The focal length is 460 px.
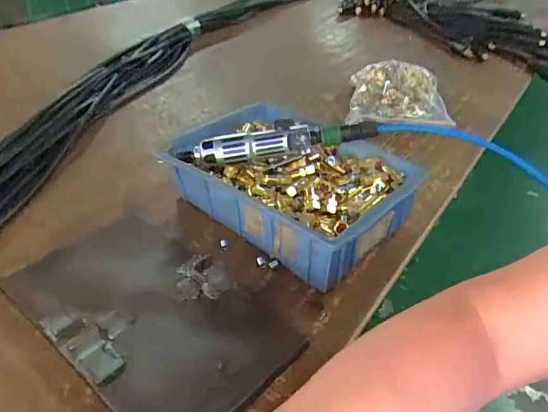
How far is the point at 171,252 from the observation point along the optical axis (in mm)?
550

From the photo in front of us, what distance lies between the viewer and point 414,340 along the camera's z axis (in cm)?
35.2

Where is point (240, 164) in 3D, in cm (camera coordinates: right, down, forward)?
(-4.4, -5.5, 61.2)

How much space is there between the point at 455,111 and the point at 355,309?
580 millimetres

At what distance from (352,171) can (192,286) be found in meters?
0.263

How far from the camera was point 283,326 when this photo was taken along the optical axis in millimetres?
479

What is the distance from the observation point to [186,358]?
1.416 ft

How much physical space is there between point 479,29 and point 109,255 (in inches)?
45.18

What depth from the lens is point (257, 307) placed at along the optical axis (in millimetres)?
496

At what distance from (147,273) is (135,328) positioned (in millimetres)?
82

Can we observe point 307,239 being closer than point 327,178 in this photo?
Yes

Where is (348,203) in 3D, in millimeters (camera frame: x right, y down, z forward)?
(90, -3, 549)

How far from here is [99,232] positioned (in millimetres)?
578

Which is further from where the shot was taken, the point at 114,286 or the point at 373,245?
the point at 373,245

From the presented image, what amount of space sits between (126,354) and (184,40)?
2.793ft

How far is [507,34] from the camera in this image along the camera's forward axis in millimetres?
1216

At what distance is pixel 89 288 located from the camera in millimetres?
498

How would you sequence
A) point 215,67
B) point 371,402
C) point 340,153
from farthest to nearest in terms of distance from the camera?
point 215,67 → point 340,153 → point 371,402

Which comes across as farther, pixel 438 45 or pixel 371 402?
pixel 438 45

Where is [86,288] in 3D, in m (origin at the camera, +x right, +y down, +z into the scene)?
(-0.204, 0.089, 0.498)

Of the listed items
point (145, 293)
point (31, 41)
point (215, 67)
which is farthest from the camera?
point (215, 67)

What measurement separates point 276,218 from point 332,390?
0.671ft

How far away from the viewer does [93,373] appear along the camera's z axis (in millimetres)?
414
